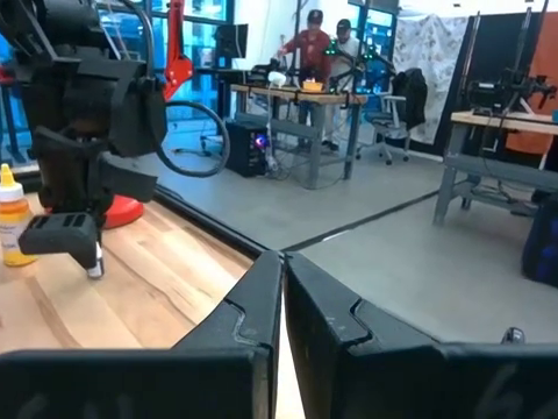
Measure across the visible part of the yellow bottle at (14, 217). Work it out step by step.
True size ≈ 11.9 cm
Endpoints: (4, 164), (23, 265)
Apparent size = √((23 − 4)² + (265 − 164)²) = 103 px
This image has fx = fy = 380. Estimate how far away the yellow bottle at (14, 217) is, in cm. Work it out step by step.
Distance from the camera = focal length × true size ÷ apparent size = 380 × 11.9 ÷ 103 = 43.9 cm
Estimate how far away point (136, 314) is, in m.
0.381
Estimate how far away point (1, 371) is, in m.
0.033
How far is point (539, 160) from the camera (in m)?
2.349
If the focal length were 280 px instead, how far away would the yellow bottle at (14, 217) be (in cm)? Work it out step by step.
Distance from the camera = focal length × true size ÷ apparent size = 280 × 11.9 ÷ 103 = 32.3 cm
